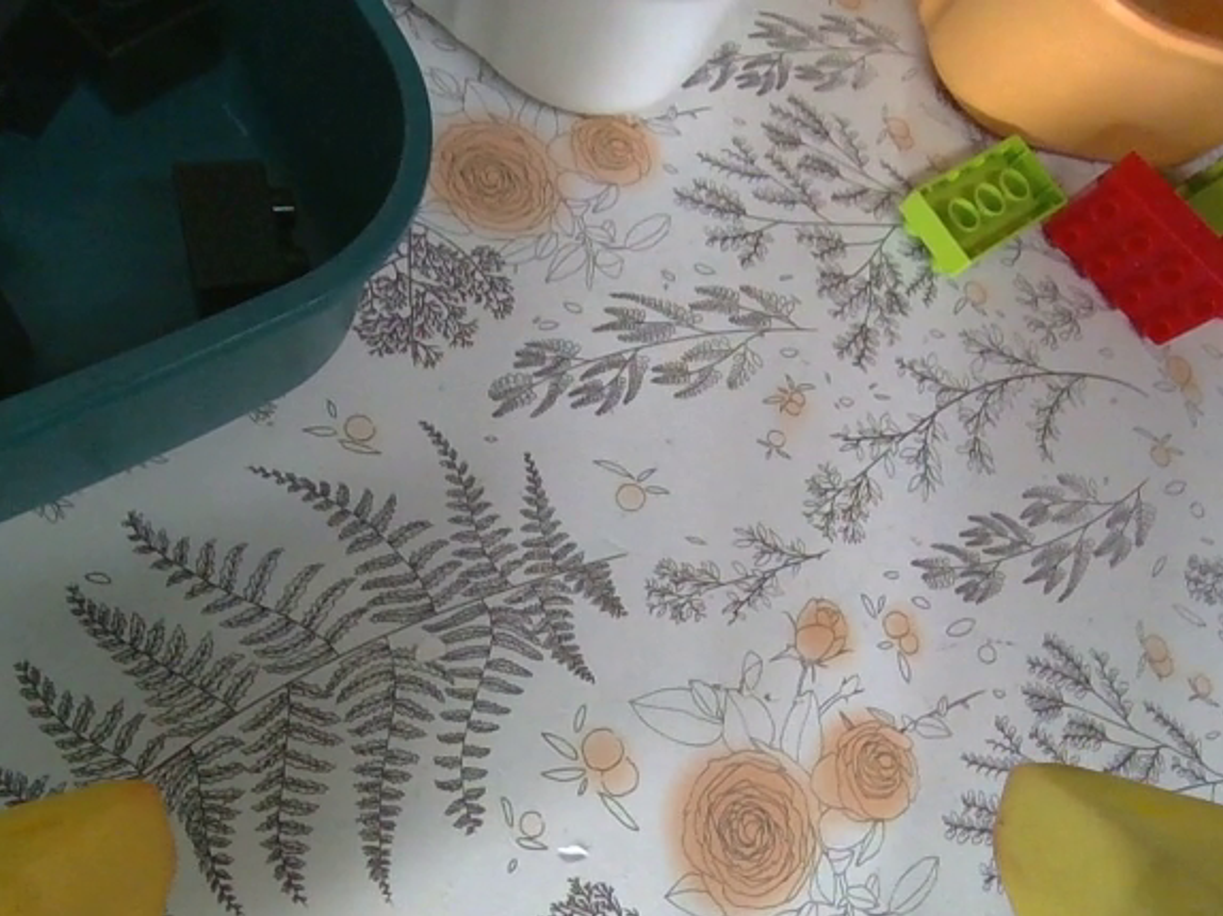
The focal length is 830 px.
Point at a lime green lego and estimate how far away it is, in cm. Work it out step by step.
Location: (1000, 192)
Edge pixels: (957, 167), (1004, 241)
Size in pixels = sqrt((1004 - 957)^2 + (241 - 167)^2) = 88 px
Real size ≈ 3.1 cm
Distance = focal length * real size / size in pixels = 830 * 3.1 / 88 = 29.2 cm
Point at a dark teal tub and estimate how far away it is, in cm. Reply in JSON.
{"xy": [318, 94], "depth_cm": 19.2}
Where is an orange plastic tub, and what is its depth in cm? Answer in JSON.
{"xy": [1100, 79], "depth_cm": 27.8}
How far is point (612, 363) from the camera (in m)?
0.237
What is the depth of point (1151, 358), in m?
0.309
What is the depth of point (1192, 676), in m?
0.268
